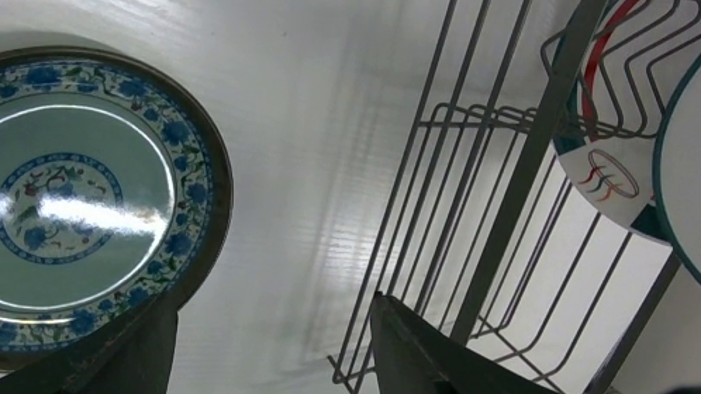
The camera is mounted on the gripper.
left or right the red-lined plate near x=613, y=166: right
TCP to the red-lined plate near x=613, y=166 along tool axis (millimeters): 184
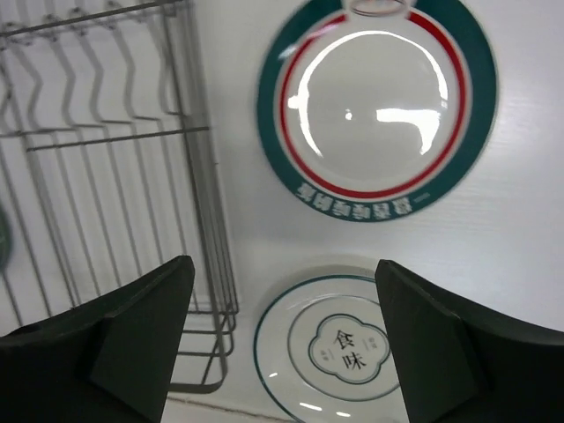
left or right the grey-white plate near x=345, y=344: right
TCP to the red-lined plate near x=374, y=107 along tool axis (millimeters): 189
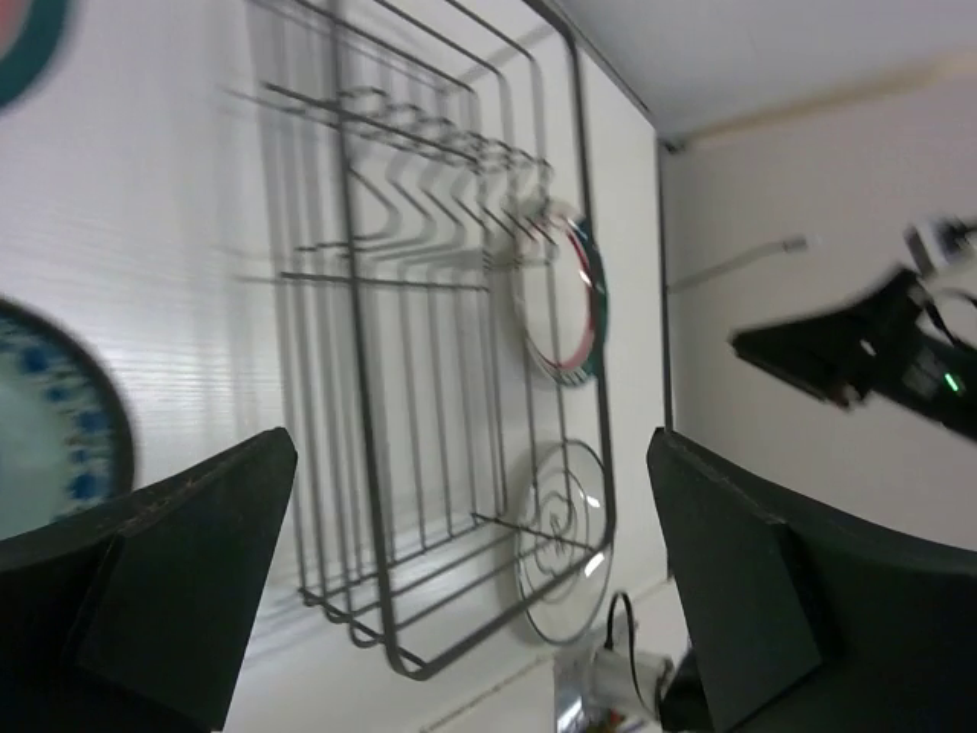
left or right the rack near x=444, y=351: left
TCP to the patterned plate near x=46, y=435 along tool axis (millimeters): 62
